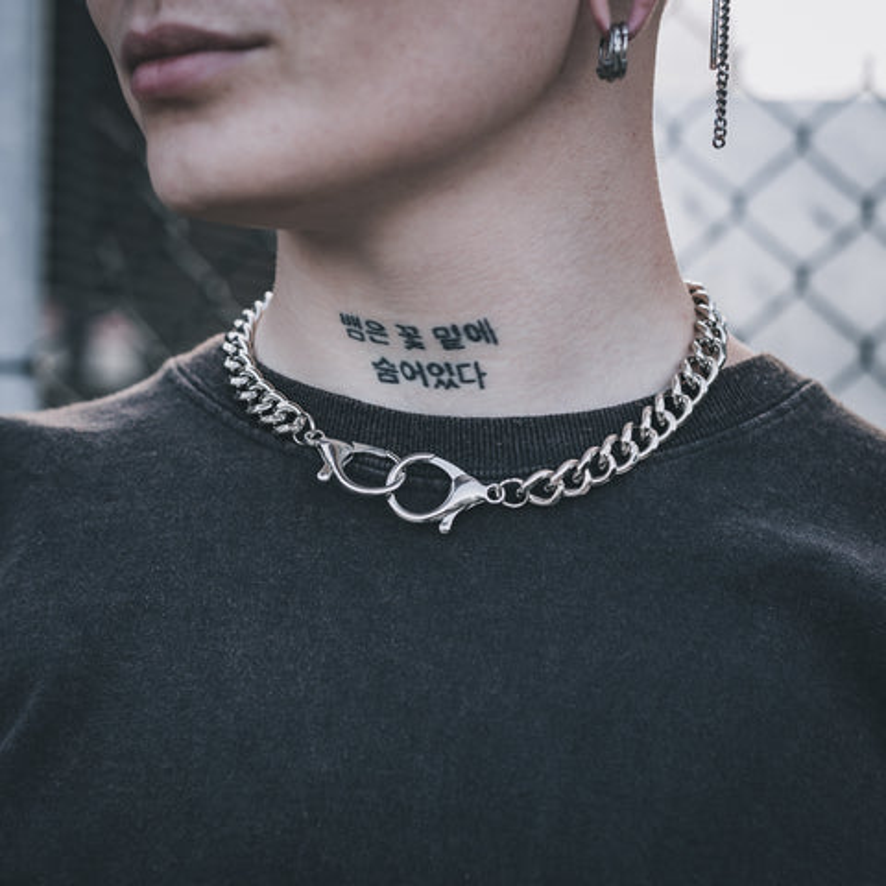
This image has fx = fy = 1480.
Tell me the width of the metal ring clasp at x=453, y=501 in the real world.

I'd say 2.1 cm.

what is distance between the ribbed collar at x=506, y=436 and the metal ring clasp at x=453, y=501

About 3.1 cm apart.

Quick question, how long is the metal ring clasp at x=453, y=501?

I make the metal ring clasp at x=453, y=501 about 3.1 cm.

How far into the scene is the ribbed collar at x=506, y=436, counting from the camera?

Maybe 45.6 cm.

